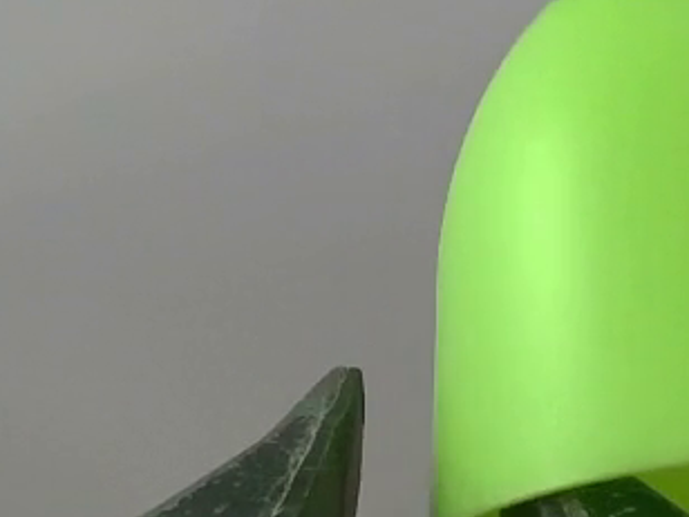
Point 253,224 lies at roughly 66.4 cm from the camera.
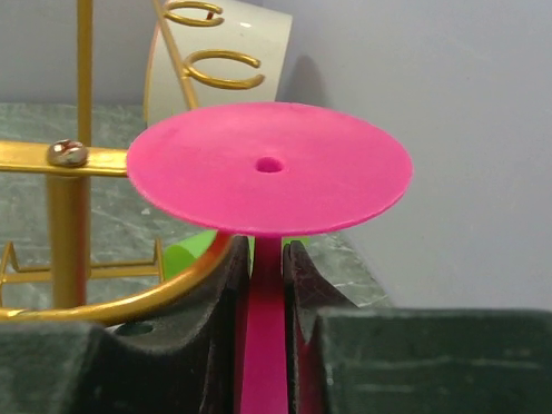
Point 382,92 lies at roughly 55.2 cm from the camera.
